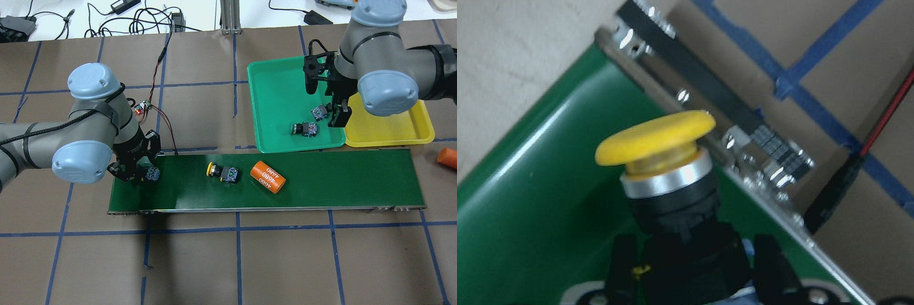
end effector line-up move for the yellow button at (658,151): Left 13 mm and up 45 mm.
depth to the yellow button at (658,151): 141 mm.
